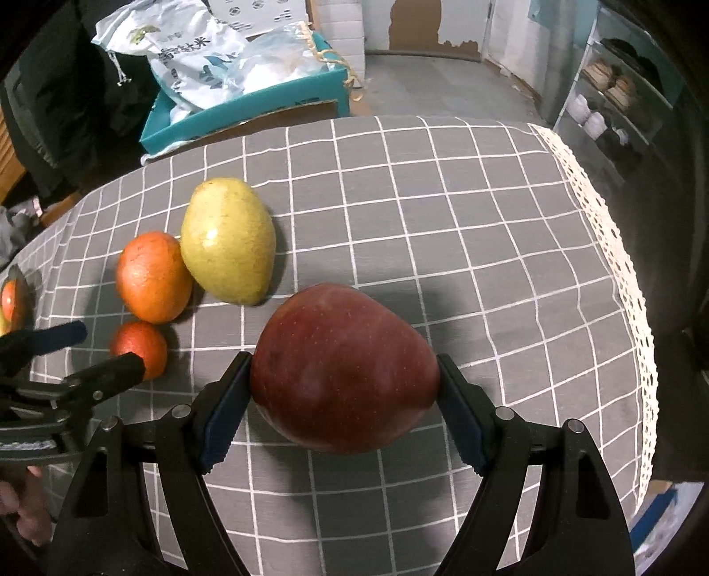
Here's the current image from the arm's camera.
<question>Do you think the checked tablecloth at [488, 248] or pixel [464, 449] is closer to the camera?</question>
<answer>pixel [464, 449]</answer>
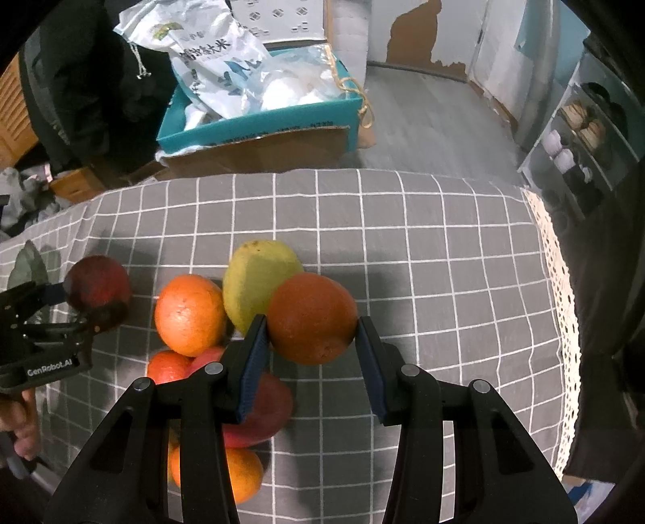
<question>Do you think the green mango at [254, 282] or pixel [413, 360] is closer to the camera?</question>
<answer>the green mango at [254, 282]</answer>
